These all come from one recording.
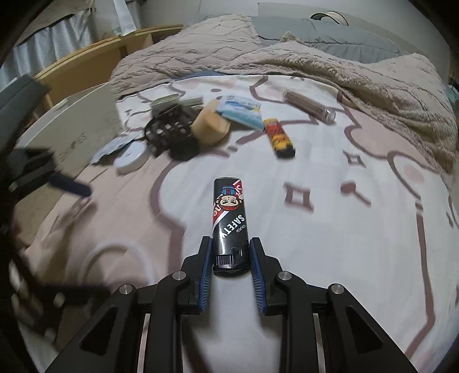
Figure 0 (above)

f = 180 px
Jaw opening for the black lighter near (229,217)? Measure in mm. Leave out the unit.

24

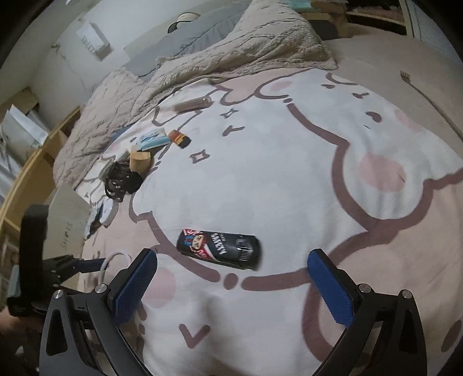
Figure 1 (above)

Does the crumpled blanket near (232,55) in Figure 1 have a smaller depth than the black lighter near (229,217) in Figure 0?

No

